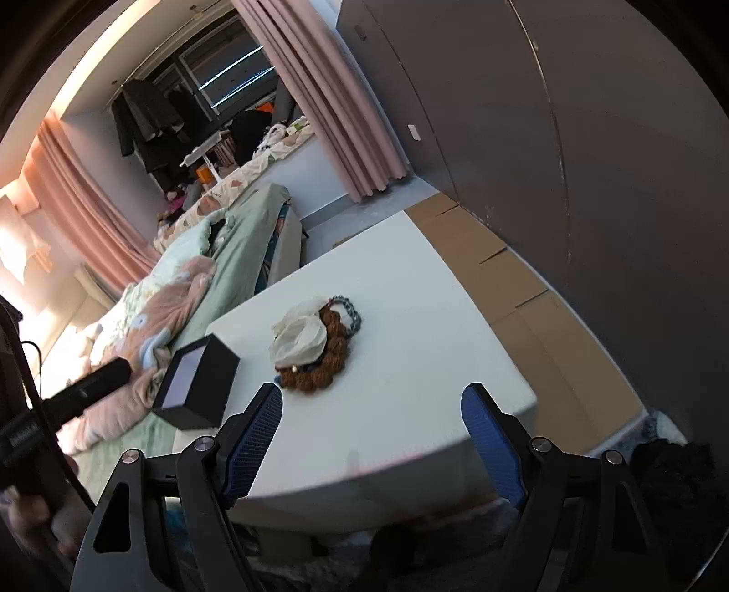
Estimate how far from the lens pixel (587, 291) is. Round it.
53 cm
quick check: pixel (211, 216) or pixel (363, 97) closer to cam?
pixel (211, 216)
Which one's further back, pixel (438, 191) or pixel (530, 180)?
pixel (438, 191)
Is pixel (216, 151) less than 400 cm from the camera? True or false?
true
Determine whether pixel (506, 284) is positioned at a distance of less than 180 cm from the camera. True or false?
true
